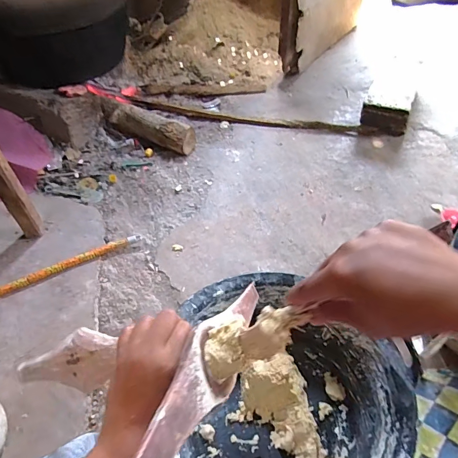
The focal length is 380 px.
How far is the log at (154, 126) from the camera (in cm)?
134.1
